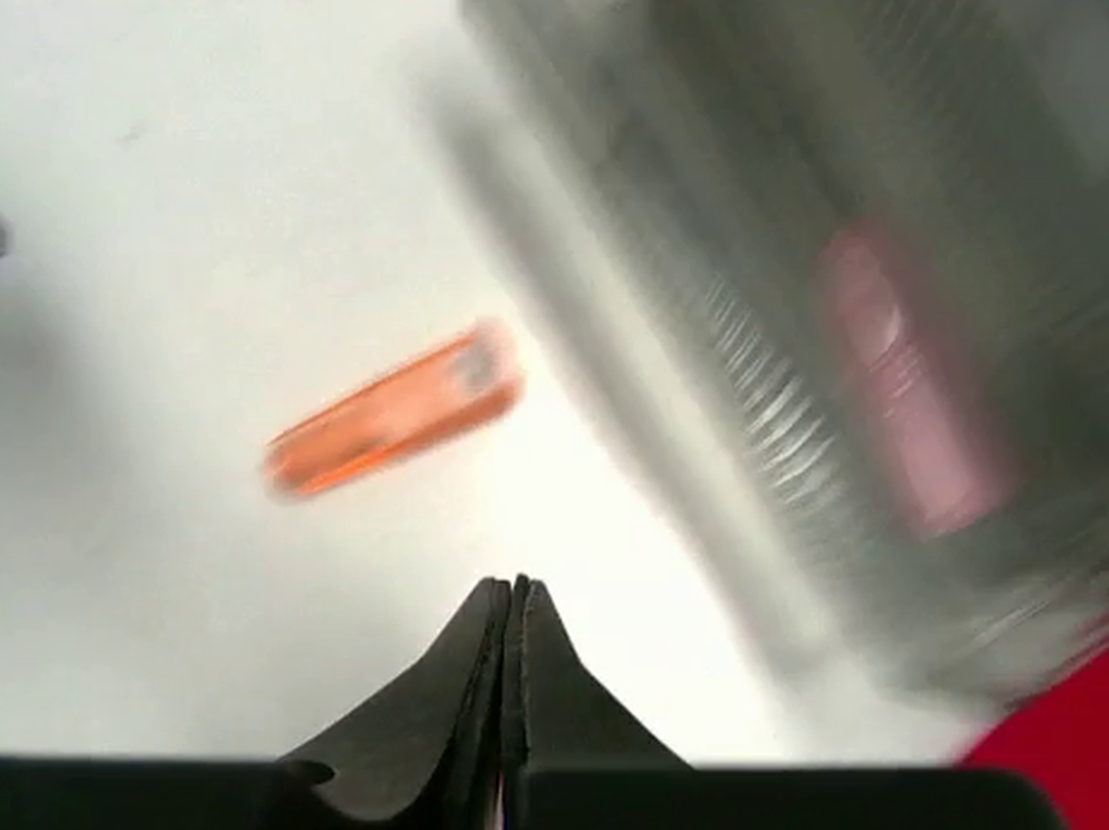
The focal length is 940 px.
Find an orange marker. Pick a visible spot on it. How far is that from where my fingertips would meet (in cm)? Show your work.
Where the fingertips would meet: pixel (513, 603), depth ≈ 14.9 cm
Orange marker: pixel (459, 387), depth ≈ 30.7 cm
Forward = object depth - fingertip depth = 30.7 - 14.9 = 15.8 cm
Right of the fingertips ≈ -2.4 cm
Down from the fingertips ≈ -5.3 cm
Total distance = sqrt(forward^2 + right^2 + down^2) = sqrt(15.8^2 + (-2.4)^2 + (-5.3)^2) = 16.8 cm
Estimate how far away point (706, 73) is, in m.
0.333
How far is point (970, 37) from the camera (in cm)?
32.5
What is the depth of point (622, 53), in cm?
33.4
